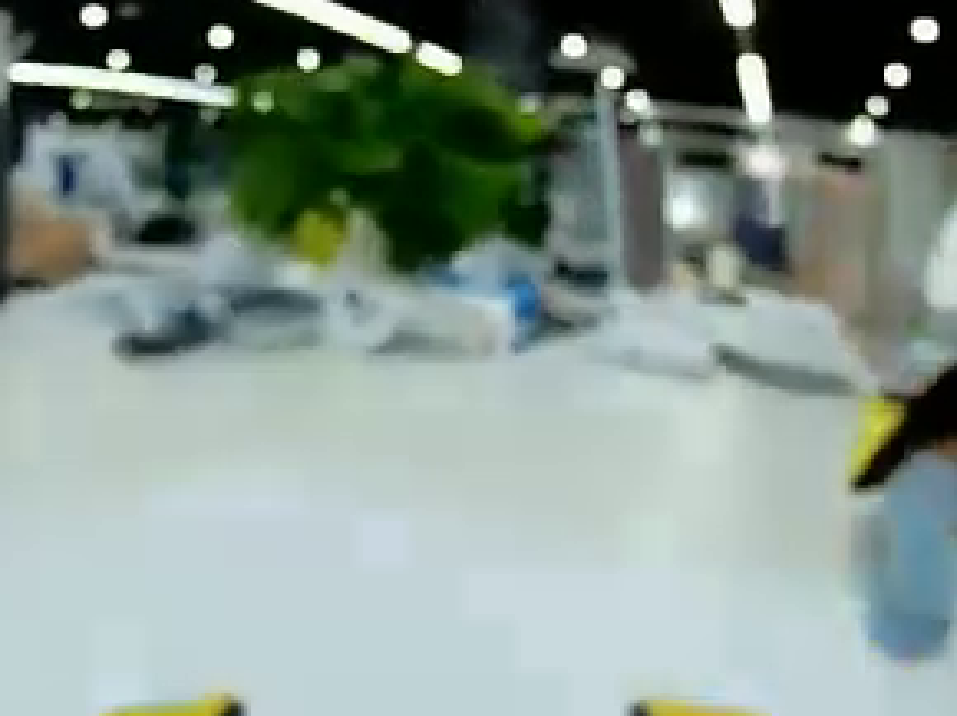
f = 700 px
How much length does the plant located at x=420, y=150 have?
It measures roughly 296 millimeters.
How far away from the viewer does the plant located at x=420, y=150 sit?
The camera is 551 millimeters from the plant located at x=420, y=150.
